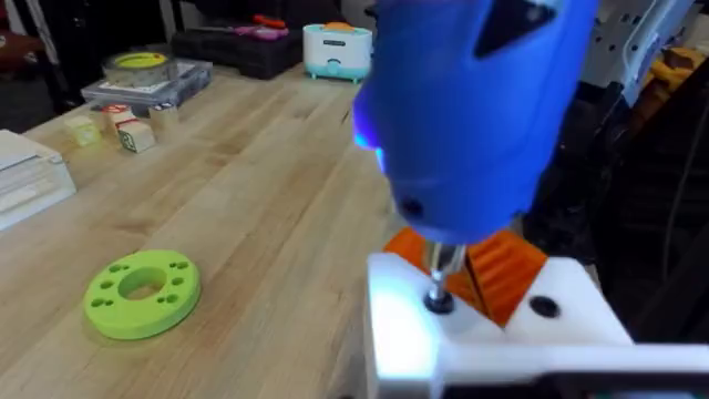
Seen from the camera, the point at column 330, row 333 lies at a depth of 33.5 cm.
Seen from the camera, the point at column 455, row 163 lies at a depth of 11.2 cm.
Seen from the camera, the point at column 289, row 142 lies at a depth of 59.7 cm.
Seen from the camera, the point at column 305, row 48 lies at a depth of 78.9 cm.
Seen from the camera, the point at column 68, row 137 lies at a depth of 57.7 cm.
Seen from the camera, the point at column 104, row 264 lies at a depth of 38.5 cm.
